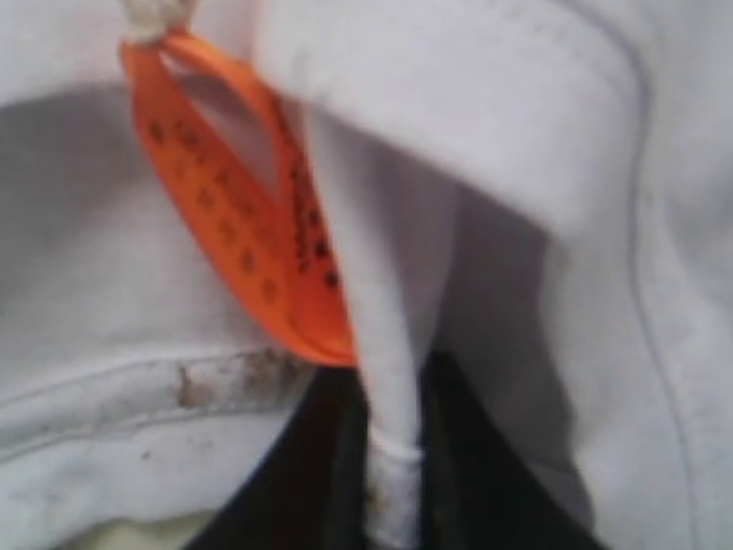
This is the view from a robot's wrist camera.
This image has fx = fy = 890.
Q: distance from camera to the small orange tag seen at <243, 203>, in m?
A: Its depth is about 0.109 meters.
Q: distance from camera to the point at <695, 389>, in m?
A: About 0.128 meters from the camera.
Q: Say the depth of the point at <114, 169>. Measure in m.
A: 0.120 meters from the camera.
